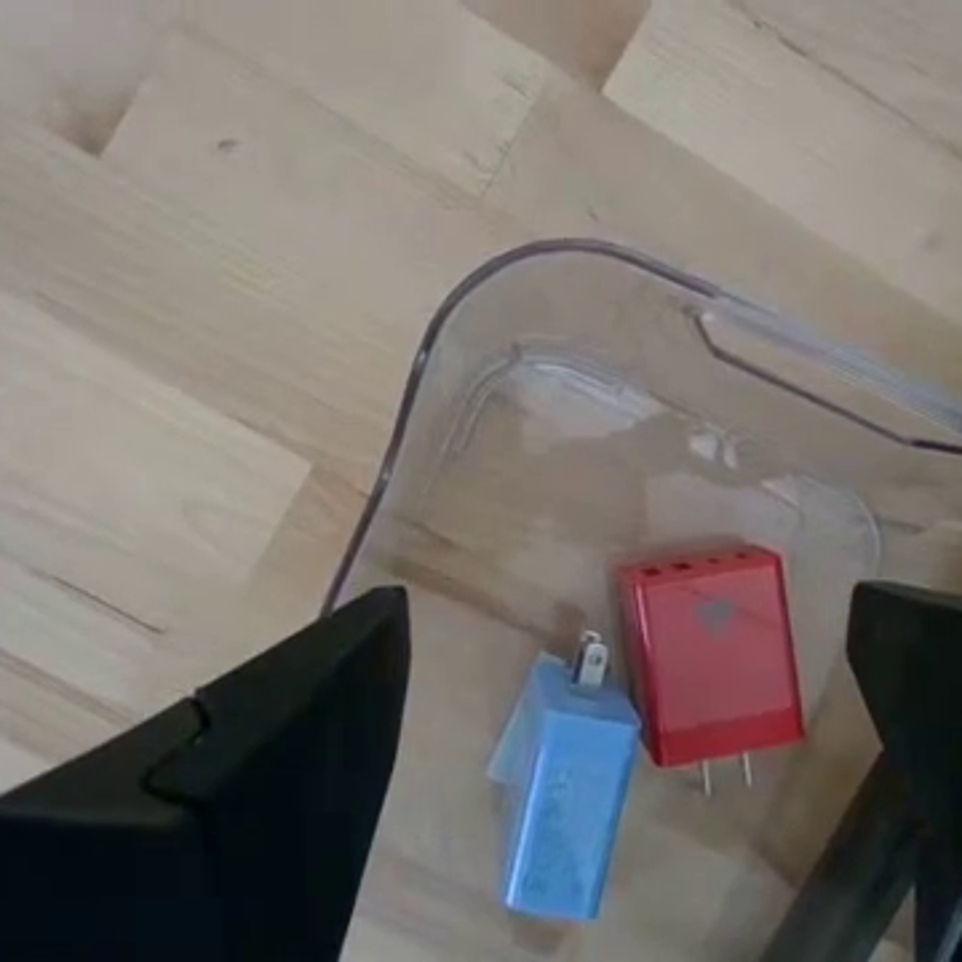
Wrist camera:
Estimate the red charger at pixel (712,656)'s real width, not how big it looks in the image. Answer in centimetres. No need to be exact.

5 centimetres.

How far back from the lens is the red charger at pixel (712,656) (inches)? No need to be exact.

10 inches.

